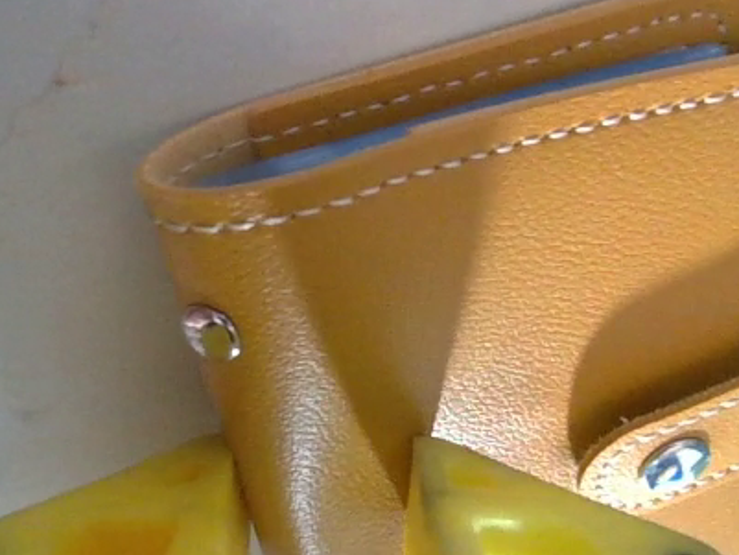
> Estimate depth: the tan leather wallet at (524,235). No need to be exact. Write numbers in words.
Three inches
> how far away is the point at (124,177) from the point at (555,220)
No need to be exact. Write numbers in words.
Two inches
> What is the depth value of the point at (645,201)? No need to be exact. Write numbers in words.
Three inches
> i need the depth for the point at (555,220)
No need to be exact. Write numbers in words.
Three inches
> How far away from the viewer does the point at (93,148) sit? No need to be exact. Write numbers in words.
Three inches
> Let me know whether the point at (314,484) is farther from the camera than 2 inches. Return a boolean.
True
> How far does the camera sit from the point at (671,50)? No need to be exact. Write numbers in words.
Three inches
